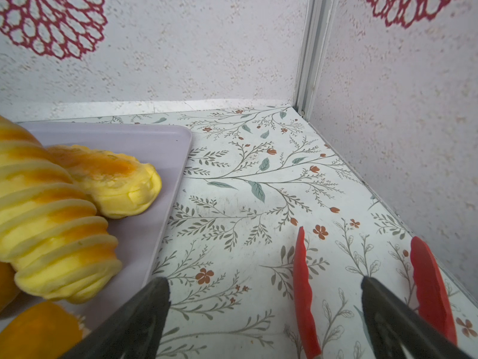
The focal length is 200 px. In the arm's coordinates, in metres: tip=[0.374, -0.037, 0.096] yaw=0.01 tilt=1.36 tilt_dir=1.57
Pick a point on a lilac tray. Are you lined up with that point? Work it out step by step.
Lilac tray: pixel (159, 145)
Going straight down, the gripper lands at: (258, 344)
Offset right in the image: about -0.161 m
Offset up in the image: about 0.229 m
Image right, in the arm's axes = (cos(yaw), sin(yaw)) = (cos(0.01), sin(0.01)) = (1.000, 0.010)
Image up, in the arm's axes = (-sin(yaw), cos(yaw)) = (-0.010, 1.000)
Move = offset right * image right + offset up * image up = -0.161 * (1.000, 0.010) + 0.229 * (-0.010, 1.000) = (-0.163, 0.227) m
Goal = tip + move = (0.374, -0.037) + (-0.163, 0.227) = (0.211, 0.190) m
Length of the move = sqrt((-0.163)^2 + 0.227^2) = 0.279 m
Lined up (within 0.02 m)? 0.279 >= 0.02, so no
